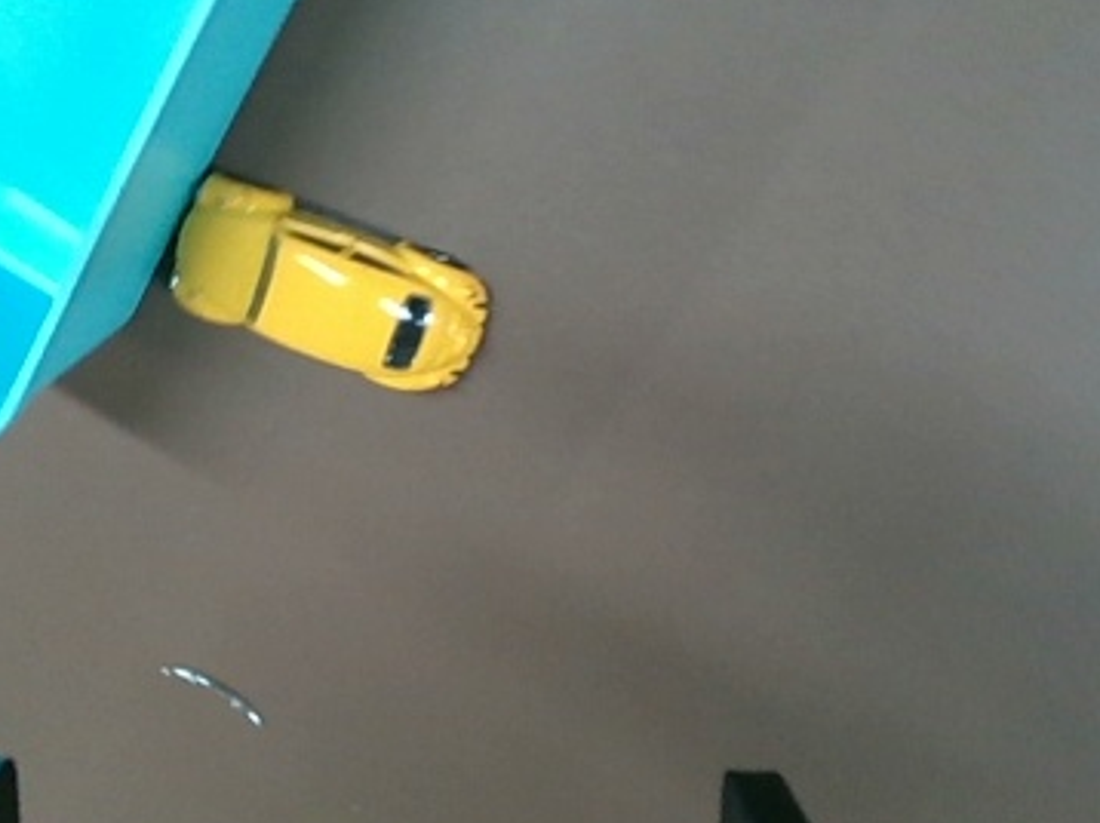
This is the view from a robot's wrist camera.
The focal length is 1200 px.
Query: In a selfie-style mirrored version of this photo, is the yellow beetle car on the right side?
Result: Yes.
Query: Suppose the picture is shown in a mirror. Does the yellow beetle car then appear on the right?
Result: Yes.
